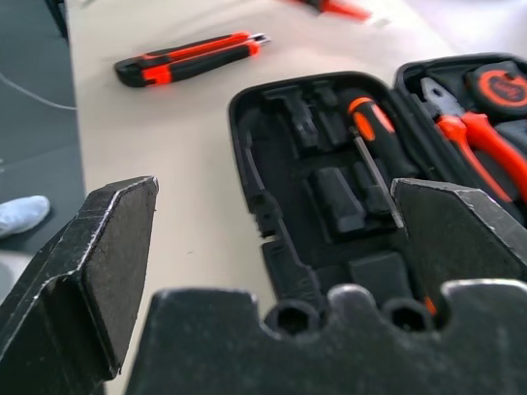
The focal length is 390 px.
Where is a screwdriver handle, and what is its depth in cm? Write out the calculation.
Pixel: (375, 127)
Edge pixels: (365, 142), (392, 126)
Span in the image = sqrt((392 - 365)^2 + (142 - 126)^2) = 31 px
True span: about 2.5 cm
Distance from the camera = focal length * true span / span in the image = 390 * 2.5 / 31 = 31.5 cm
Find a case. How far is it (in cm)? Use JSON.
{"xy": [321, 213], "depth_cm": 26.5}
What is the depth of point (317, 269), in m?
0.236
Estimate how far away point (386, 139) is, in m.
0.286
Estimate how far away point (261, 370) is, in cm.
4.3
